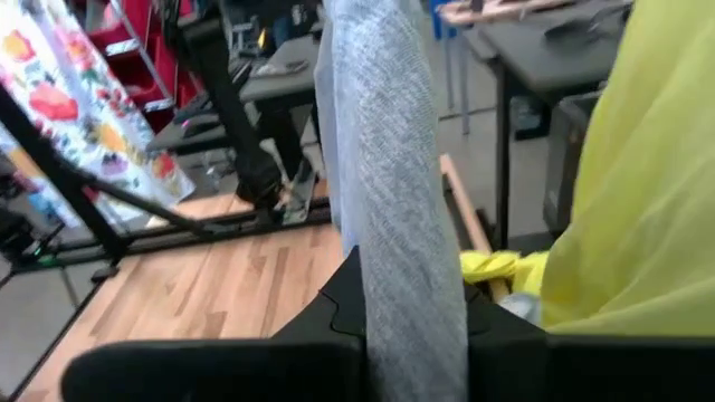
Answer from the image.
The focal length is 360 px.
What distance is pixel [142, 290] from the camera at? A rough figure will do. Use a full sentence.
From where the picture was taken, pixel [142, 290] is about 70 cm away.
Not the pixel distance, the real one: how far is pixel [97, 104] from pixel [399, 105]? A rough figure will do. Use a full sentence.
The actual distance between pixel [97, 104] and pixel [399, 105] is close to 260 cm.
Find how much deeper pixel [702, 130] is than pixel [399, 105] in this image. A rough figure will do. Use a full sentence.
Pixel [702, 130] is more remote from the camera than pixel [399, 105] by 15 cm.
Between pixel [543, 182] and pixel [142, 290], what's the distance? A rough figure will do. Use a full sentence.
As the crow flies, pixel [543, 182] to pixel [142, 290] is 179 cm.
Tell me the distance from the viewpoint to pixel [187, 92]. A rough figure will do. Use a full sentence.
Along the camera's viewing axis, pixel [187, 92] is 247 cm out.
